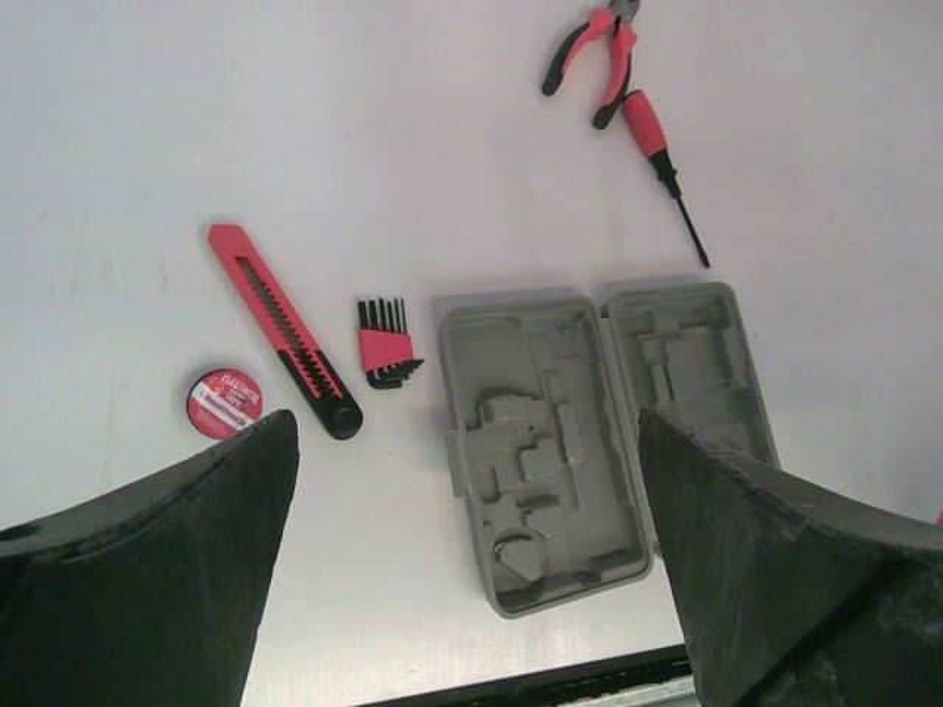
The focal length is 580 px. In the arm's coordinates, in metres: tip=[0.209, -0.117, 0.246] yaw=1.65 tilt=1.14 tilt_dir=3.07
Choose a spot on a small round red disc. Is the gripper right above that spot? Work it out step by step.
Small round red disc: pixel (224, 401)
Where the gripper would land: (355, 468)
Gap right in the image: about -0.080 m
Gap up in the image: about 0.037 m
Image right, in the arm's axes = (cos(yaw), sin(yaw)) = (cos(1.65), sin(1.65)) = (-0.079, 0.997)
Image up, in the arm's axes = (-sin(yaw), cos(yaw)) = (-0.997, -0.079)
Move = gap right * image right + gap up * image up = -0.080 * (-0.079, 0.997) + 0.037 * (-0.997, -0.079) = (-0.031, -0.083) m
New position = tip + move = (0.209, -0.117) + (-0.031, -0.083) = (0.178, -0.200) m
Length of the move = sqrt((-0.031)^2 + (-0.083)^2) = 0.089 m
Lined up (within 0.02 m)? 0.089 >= 0.02, so no
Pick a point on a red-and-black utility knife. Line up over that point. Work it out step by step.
Red-and-black utility knife: pixel (267, 301)
Where the gripper would land: (355, 468)
Gap right in the image: about -0.061 m
Gap up in the image: about 0.102 m
Image right, in the arm's axes = (cos(yaw), sin(yaw)) = (cos(1.65), sin(1.65)) = (-0.079, 0.997)
Image up, in the arm's axes = (-sin(yaw), cos(yaw)) = (-0.997, -0.079)
Move = gap right * image right + gap up * image up = -0.061 * (-0.079, 0.997) + 0.102 * (-0.997, -0.079) = (-0.097, -0.069) m
New position = tip + move = (0.209, -0.117) + (-0.097, -0.069) = (0.112, -0.186) m
Length of the move = sqrt((-0.097)^2 + (-0.069)^2) = 0.119 m
Lined up to begin with (within 0.02 m)? 0.119 >= 0.02, so no
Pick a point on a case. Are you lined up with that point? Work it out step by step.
Case: pixel (551, 382)
Where the gripper would land: (355, 468)
Gap right in the image: about 0.135 m
Gap up in the image: about 0.061 m
Image right, in the arm's axes = (cos(yaw), sin(yaw)) = (cos(1.65), sin(1.65)) = (-0.079, 0.997)
Image up, in the arm's axes = (-sin(yaw), cos(yaw)) = (-0.997, -0.079)
Move = gap right * image right + gap up * image up = 0.135 * (-0.079, 0.997) + 0.061 * (-0.997, -0.079) = (-0.071, 0.130) m
New position = tip + move = (0.209, -0.117) + (-0.071, 0.130) = (0.138, 0.013) m
Length of the move = sqrt((-0.071)^2 + 0.130^2) = 0.148 m
Lined up (within 0.02 m)? 0.148 >= 0.02, so no
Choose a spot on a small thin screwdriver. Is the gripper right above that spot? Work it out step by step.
Small thin screwdriver: pixel (643, 121)
Where the gripper would land: (355, 468)
Gap right in the image: about 0.224 m
Gap up in the image: about 0.290 m
Image right, in the arm's axes = (cos(yaw), sin(yaw)) = (cos(1.65), sin(1.65)) = (-0.079, 0.997)
Image up, in the arm's axes = (-sin(yaw), cos(yaw)) = (-0.997, -0.079)
Move = gap right * image right + gap up * image up = 0.224 * (-0.079, 0.997) + 0.290 * (-0.997, -0.079) = (-0.307, 0.200) m
New position = tip + move = (0.209, -0.117) + (-0.307, 0.200) = (-0.098, 0.083) m
Length of the move = sqrt((-0.307)^2 + 0.200^2) = 0.366 m
Lined up (within 0.02 m)? 0.366 >= 0.02, so no
